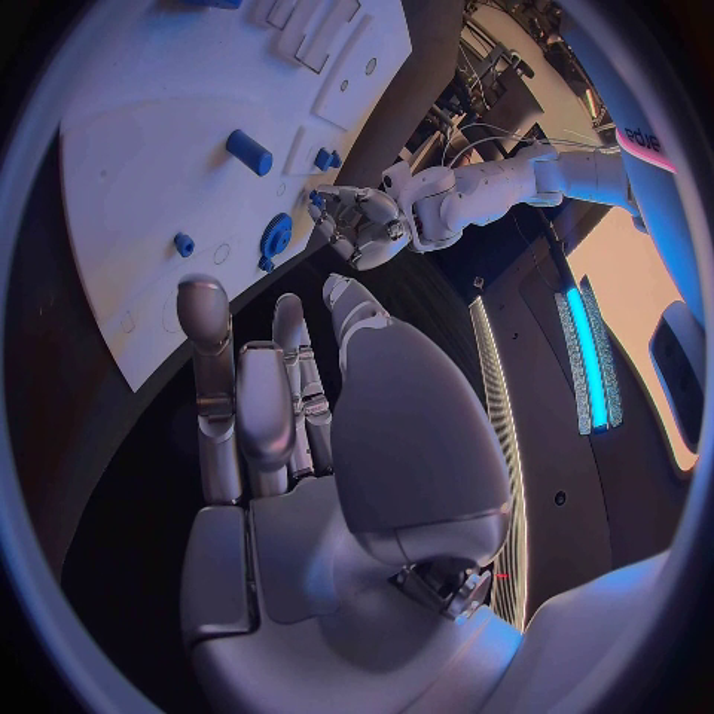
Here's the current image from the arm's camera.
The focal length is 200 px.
Input: How far is the spot at pixel (475, 278) from where the picture was taken (cm)?
Output: 278.6 centimetres
Input: Please report how much more distance separates the camera from the spot at pixel (499, 357) than from the spot at pixel (302, 161). (in cm)
Output: 183.1 centimetres
Input: quick q: the spot at pixel (217, 258) farther from cam than the spot at pixel (341, 195)? Answer yes or no.
Output: no
Input: The spot at pixel (479, 271) — depth (cm)?
Output: 269.1 centimetres
Input: Compute the depth of the spot at pixel (252, 161) in camera coordinates. (in cm)
Output: 10.1 centimetres
Input: What is the direct line distance between the spot at pixel (302, 161) and the spot at pixel (479, 271) (cm)?
Output: 337.6 centimetres
